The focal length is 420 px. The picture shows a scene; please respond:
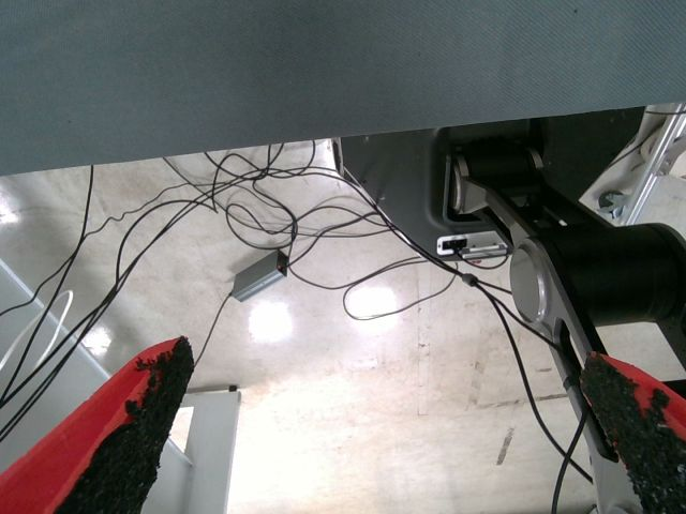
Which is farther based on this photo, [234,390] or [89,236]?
[234,390]

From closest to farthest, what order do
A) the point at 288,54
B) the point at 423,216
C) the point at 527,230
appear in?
the point at 288,54
the point at 527,230
the point at 423,216

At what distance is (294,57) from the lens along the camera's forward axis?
6.48 inches

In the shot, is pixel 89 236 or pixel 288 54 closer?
pixel 288 54

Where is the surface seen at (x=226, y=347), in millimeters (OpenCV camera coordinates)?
(-538, 377, 1813)

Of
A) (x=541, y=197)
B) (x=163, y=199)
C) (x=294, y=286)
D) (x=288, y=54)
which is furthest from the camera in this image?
(x=294, y=286)

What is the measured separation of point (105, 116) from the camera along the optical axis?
0.17 m

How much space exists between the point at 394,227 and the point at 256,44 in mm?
810

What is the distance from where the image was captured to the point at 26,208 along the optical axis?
1.24 meters

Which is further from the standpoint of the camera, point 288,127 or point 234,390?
point 234,390

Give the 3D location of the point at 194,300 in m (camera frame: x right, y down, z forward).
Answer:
(-0.594, 0.150, 1.586)

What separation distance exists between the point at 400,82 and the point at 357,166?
27.55 inches

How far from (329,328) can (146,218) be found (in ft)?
2.73

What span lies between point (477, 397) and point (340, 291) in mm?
1206

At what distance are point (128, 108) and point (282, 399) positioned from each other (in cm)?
216.8

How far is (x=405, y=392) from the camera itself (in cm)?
220.0

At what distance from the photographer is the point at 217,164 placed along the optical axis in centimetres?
116.1

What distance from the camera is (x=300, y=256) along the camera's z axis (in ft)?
4.76

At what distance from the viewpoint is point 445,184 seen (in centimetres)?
87.5

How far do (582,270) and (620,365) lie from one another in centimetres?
43.8

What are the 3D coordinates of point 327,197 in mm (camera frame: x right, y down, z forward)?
(-70, -195, 1282)

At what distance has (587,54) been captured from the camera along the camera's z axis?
172mm

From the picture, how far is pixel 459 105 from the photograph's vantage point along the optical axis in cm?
18.3
